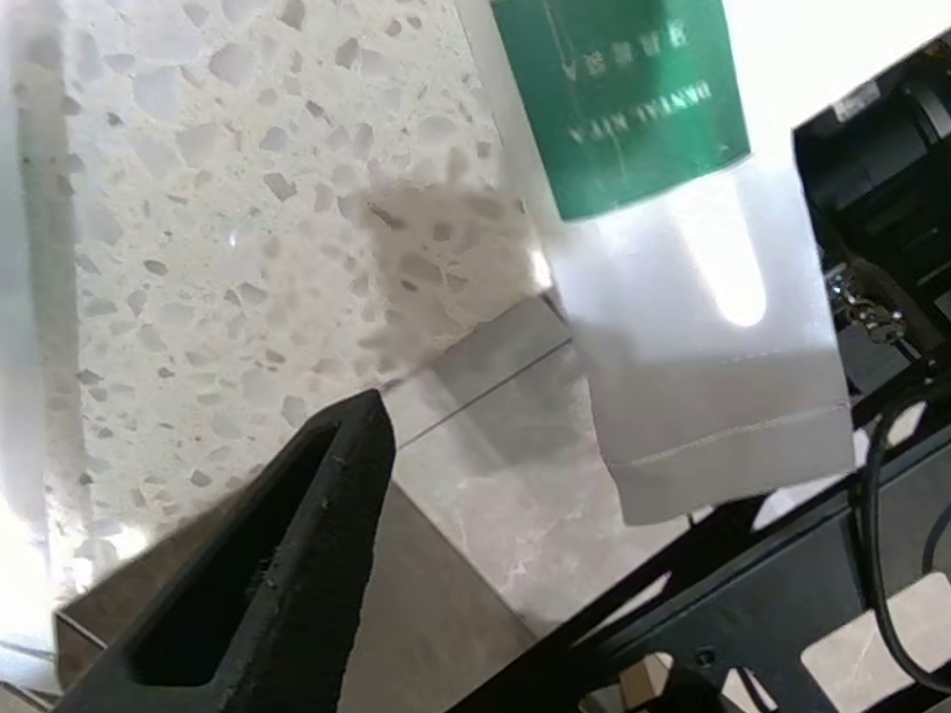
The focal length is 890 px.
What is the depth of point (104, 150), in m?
0.114
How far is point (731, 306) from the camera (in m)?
0.130
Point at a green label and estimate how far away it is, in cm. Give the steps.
Position in the image: (616, 38)
Edge pixels: (527, 113), (731, 46)
Size in the image = √((731 − 527)² + (113 − 46)²) = 215 px
Real size ≈ 2.7 cm
Depth = focal length × real size ÷ size in the image = 890 × 2.7 ÷ 215 = 11.2 cm
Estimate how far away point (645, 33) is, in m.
0.106
